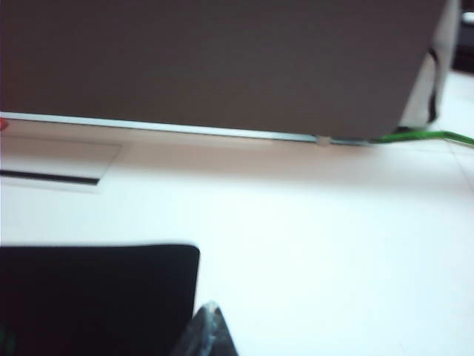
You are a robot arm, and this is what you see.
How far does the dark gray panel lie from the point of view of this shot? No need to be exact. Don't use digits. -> Four hundred forty-nine millimetres
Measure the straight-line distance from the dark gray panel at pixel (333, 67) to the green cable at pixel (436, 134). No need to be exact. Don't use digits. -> Two hundred forty millimetres
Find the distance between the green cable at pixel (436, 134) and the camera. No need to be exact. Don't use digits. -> Five hundred fifty-nine millimetres
